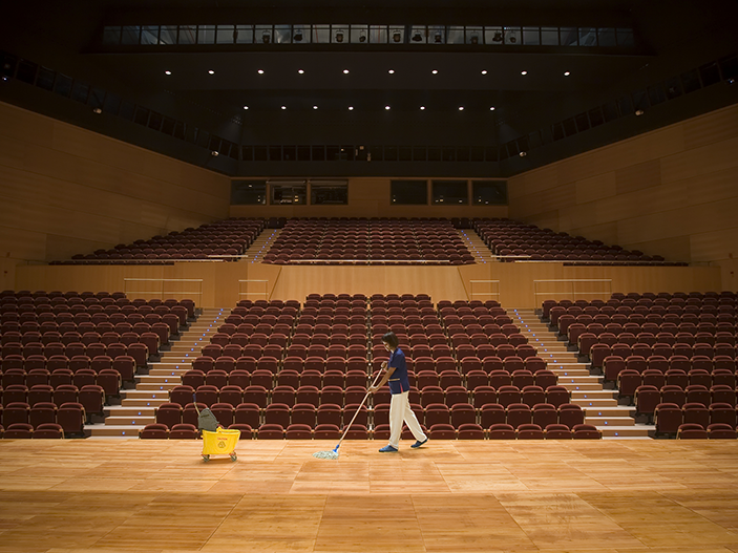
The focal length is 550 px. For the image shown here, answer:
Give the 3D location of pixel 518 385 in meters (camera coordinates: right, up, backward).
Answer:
(1.96, -1.44, -7.18)

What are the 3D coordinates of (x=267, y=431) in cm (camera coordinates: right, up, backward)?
(-108, -165, -581)

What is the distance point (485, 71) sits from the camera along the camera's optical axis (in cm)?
1340

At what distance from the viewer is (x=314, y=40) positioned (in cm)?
1253

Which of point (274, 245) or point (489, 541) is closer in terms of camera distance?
point (489, 541)

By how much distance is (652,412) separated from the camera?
6.82 metres

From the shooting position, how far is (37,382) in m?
7.06

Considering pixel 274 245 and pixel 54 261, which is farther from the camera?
pixel 274 245

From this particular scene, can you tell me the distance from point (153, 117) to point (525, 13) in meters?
10.3

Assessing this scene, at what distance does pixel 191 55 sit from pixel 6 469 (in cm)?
1104

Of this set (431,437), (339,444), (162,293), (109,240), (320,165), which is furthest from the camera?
(320,165)

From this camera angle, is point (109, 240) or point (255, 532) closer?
point (255, 532)

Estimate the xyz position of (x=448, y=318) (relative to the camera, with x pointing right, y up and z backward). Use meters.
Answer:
(1.37, -0.72, -9.39)

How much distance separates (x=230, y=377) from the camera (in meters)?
7.09

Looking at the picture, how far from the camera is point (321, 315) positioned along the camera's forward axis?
9531 millimetres

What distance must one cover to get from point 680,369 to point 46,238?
510 inches

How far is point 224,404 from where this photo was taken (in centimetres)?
639

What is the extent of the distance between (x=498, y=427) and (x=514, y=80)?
1067 cm

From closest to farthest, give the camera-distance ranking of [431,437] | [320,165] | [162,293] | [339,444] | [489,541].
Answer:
[489,541]
[339,444]
[431,437]
[162,293]
[320,165]

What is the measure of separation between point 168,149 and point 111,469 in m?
13.8

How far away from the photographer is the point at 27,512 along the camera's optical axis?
2.88 meters

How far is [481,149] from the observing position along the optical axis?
739 inches

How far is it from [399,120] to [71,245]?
35.1 feet
